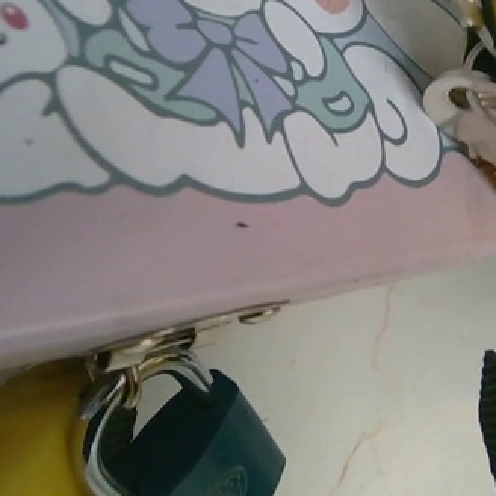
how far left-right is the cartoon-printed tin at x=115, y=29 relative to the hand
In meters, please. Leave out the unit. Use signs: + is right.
-0.018
